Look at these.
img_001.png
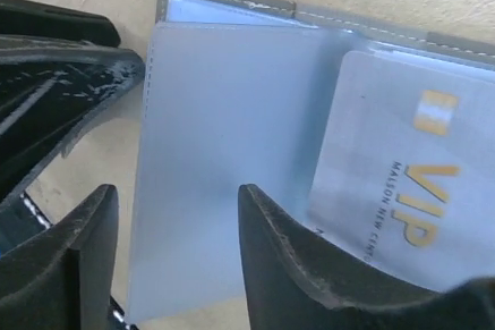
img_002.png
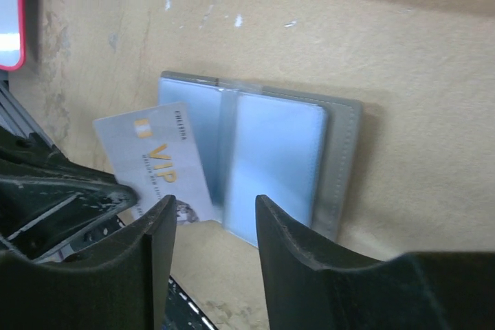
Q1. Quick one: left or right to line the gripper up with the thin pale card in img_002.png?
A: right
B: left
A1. B

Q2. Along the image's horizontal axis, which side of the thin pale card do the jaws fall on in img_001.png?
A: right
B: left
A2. B

